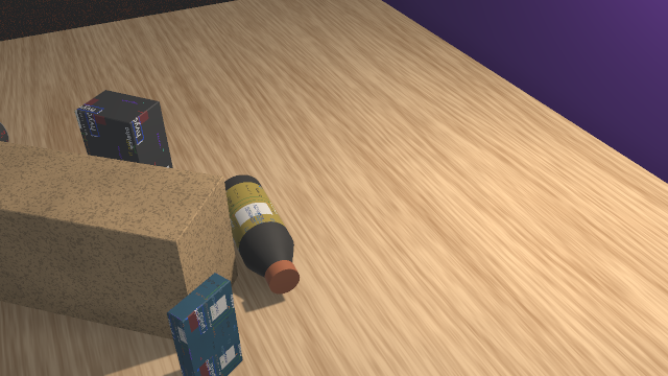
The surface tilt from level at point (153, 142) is 90 degrees.
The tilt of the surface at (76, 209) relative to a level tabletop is 0 degrees.
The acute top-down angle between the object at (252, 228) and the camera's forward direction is 23 degrees.
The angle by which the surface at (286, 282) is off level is 90 degrees.
